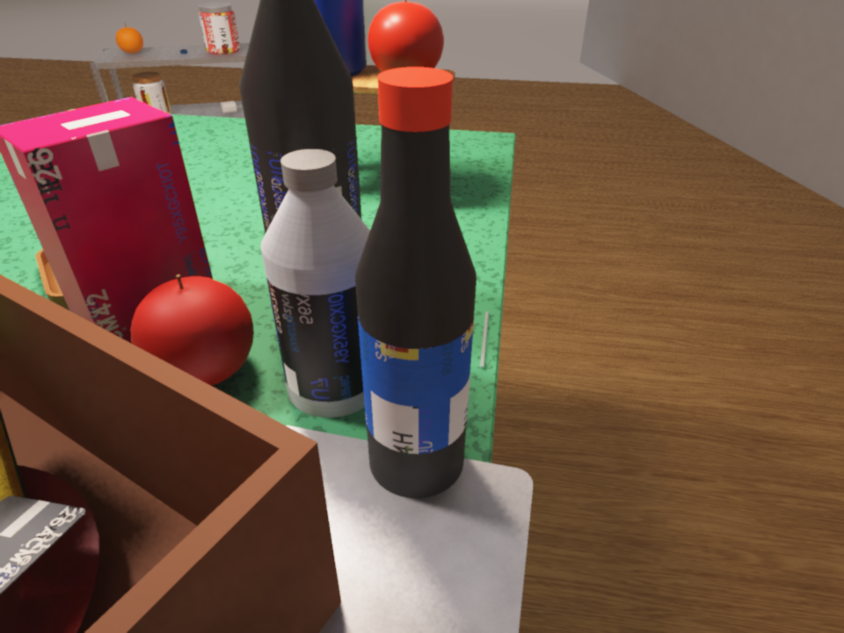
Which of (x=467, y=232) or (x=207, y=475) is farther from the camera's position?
(x=467, y=232)

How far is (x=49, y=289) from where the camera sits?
0.498 meters

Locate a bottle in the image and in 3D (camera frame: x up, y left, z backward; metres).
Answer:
(316,287), at (0.017, 0.061, -0.337)

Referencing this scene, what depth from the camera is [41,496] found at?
0.324m

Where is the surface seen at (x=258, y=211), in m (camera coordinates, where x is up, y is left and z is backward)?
(0.117, 0.183, -0.652)

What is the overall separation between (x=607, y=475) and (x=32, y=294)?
1363 mm

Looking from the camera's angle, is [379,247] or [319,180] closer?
[379,247]

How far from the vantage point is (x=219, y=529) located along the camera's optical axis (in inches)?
7.64

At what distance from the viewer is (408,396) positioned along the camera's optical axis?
0.973 feet

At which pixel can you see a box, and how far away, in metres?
(107,205), 0.403 metres

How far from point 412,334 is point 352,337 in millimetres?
102

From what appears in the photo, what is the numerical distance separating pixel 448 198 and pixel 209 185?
1.752 feet

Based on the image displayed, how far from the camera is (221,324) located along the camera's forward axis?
38.7 cm

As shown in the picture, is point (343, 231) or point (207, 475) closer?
point (207, 475)

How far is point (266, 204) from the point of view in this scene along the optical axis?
0.420m

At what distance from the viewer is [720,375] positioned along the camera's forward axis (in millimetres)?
1721

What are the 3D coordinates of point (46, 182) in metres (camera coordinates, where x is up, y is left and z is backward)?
(0.085, 0.238, -0.369)

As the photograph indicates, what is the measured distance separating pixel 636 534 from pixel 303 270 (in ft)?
4.012

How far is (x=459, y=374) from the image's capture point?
0.987 ft
